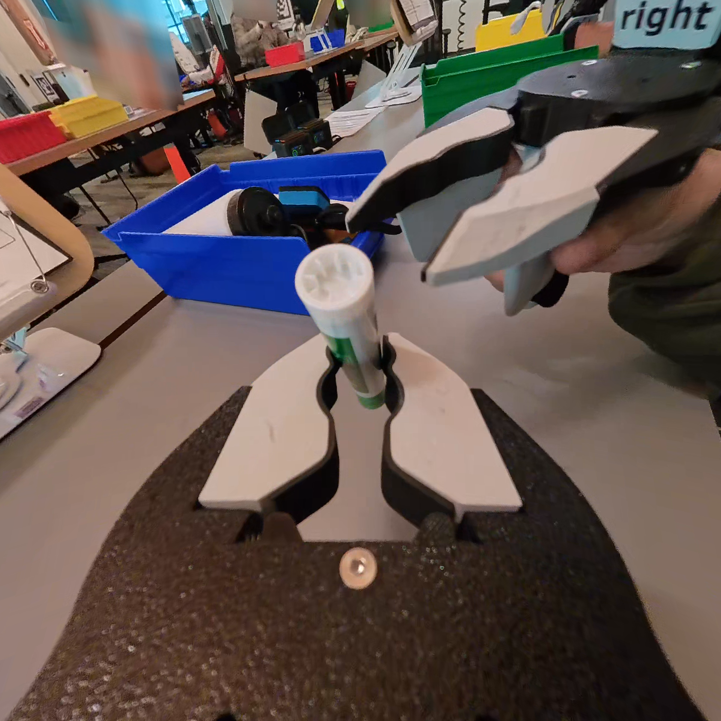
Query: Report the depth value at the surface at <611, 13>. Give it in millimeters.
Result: ~563 mm
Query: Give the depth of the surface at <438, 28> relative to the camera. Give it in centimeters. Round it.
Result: ~304 cm
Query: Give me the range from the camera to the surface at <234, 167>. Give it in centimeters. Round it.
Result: ~46 cm
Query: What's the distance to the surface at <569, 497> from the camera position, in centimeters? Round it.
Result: ~6 cm
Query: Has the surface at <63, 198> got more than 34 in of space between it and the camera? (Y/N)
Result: Y
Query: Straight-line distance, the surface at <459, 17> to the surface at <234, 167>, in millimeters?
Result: ~4594 mm
